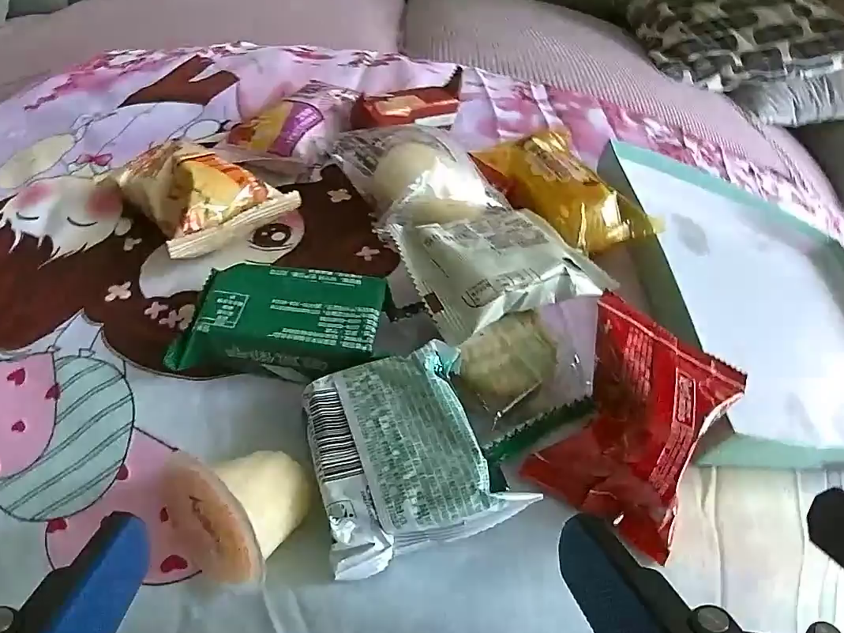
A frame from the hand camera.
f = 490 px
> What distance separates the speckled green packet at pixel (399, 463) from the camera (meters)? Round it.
0.14 m from the camera.
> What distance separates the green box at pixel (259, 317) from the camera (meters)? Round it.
0.17 m from the camera.
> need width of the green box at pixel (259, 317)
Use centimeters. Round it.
Approximately 4 cm.
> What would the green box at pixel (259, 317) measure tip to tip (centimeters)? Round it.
About 7 cm.
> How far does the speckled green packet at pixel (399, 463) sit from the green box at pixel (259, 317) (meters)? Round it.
That's roughly 0.07 m.
